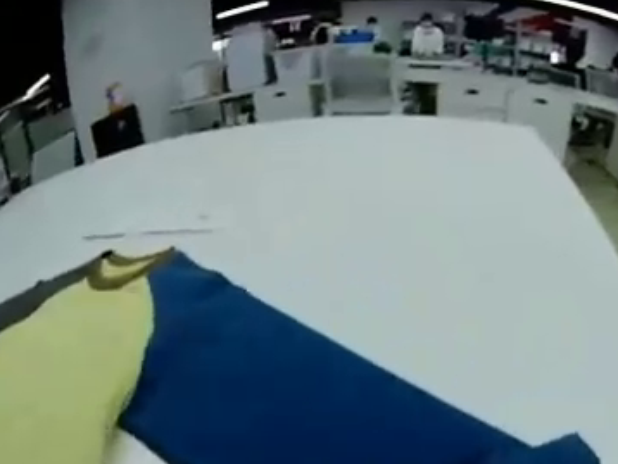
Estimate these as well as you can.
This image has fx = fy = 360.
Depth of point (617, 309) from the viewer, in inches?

8.4 in

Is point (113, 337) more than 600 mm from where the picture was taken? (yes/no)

no

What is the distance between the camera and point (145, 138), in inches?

108.5 in

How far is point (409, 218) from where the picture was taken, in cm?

37.8 cm

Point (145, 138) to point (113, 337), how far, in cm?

287.6 cm

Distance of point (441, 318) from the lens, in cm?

24.4 cm

